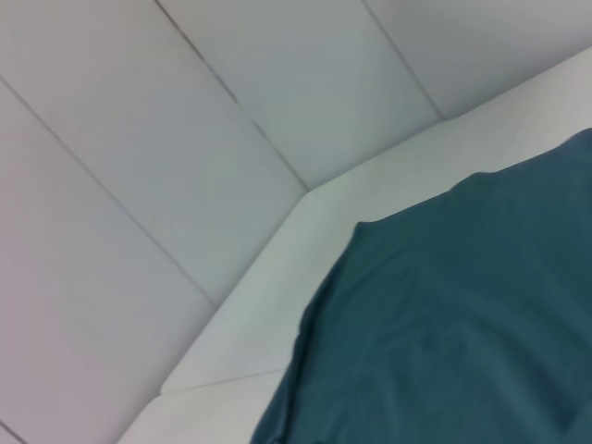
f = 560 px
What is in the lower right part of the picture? A dark teal cloth
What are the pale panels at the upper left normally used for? Dividing or enclosing a space
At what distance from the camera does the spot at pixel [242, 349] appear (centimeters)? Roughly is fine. 85 centimetres.
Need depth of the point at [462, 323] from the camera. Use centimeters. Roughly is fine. 53 centimetres.
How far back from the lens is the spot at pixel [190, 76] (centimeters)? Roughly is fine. 120 centimetres.
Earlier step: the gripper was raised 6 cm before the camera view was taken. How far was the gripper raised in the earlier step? The gripper was raised 6 cm.
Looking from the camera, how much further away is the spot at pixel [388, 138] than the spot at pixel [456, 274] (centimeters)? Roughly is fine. 53 centimetres.
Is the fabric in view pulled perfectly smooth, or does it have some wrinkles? It has some soft wrinkles and an uneven edge.
